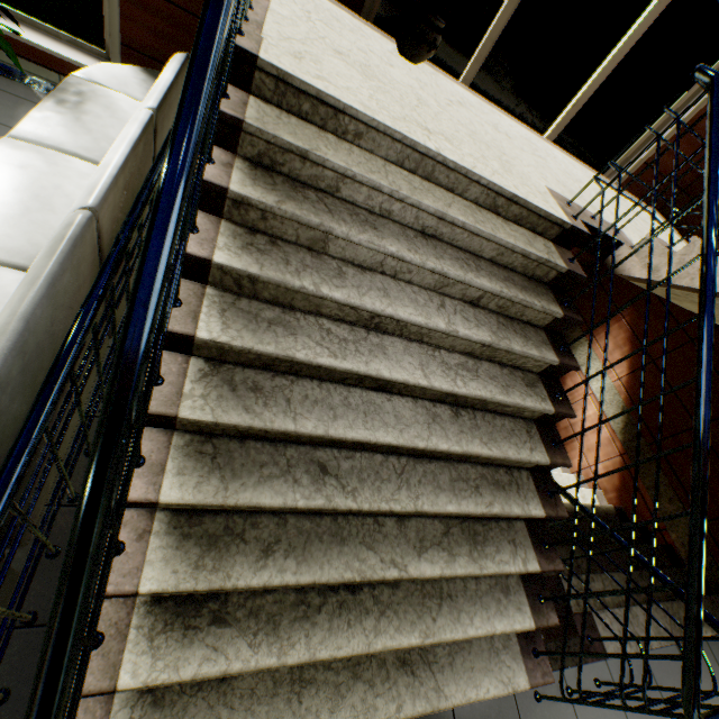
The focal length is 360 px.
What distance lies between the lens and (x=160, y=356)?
4.43 ft

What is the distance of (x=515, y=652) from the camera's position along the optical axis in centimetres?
228

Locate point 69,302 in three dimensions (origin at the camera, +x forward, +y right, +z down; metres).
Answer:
(1.49, -1.21, -0.24)

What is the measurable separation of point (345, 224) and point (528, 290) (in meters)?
1.39

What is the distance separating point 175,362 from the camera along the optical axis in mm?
1598

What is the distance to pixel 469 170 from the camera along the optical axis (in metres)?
2.21

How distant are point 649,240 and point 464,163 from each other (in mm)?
1232

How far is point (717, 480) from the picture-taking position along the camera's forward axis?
4.23 meters

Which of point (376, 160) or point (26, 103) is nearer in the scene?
point (376, 160)

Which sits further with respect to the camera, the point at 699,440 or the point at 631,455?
the point at 631,455

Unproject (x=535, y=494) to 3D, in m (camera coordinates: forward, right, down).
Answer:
(2.40, 1.17, 0.90)

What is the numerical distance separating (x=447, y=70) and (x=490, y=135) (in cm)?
154

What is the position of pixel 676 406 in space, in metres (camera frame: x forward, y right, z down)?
(4.72, 4.17, 0.61)

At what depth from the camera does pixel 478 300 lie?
236 centimetres

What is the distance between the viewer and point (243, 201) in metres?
1.65

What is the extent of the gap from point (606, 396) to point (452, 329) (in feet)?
15.6

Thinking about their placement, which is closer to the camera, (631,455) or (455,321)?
(455,321)

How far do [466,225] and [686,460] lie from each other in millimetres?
4667

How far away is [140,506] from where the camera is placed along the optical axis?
142 cm

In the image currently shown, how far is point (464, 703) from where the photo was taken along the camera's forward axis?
6.55 ft

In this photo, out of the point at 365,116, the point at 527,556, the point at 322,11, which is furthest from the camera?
the point at 322,11

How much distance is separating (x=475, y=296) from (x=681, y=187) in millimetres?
5178

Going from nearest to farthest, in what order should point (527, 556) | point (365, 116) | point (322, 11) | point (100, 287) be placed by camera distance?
1. point (100, 287)
2. point (365, 116)
3. point (527, 556)
4. point (322, 11)
